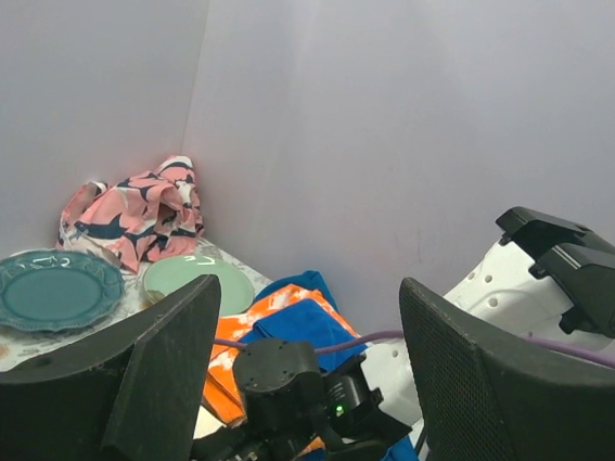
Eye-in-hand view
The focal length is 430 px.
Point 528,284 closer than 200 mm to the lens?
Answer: no
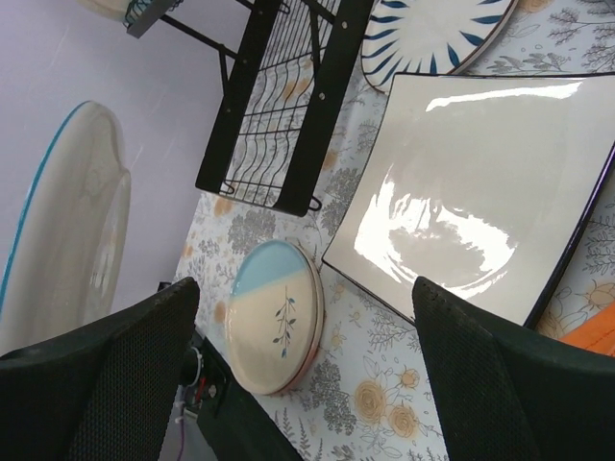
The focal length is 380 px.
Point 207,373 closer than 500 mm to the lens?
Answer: no
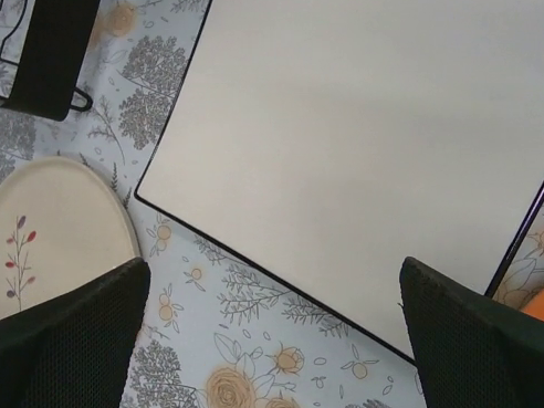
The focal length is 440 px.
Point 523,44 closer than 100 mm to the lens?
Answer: no
